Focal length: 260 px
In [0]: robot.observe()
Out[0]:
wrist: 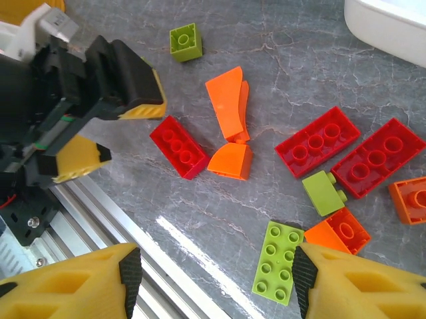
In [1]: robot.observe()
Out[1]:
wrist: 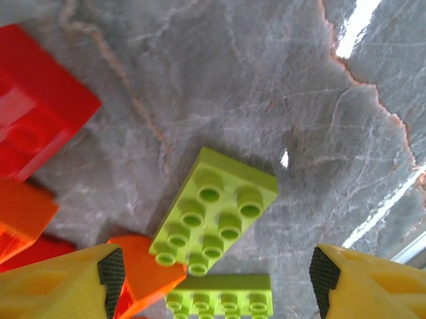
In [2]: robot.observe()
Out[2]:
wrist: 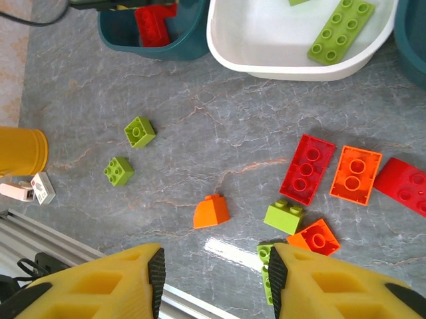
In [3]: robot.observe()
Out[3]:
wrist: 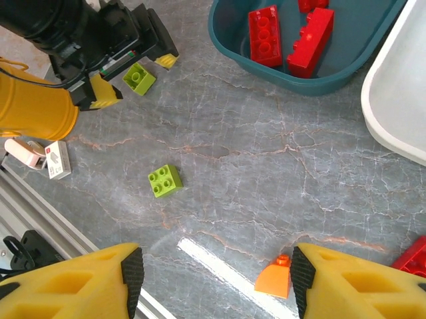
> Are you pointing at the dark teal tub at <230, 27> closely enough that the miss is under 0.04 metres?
no
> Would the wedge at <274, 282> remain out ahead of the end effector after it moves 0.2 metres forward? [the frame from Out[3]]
no
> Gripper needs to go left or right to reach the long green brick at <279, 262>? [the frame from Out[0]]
right
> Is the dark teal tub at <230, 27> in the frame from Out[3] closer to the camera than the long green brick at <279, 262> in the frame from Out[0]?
no
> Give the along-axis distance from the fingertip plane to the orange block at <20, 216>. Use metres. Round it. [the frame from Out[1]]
approximately 0.01 metres
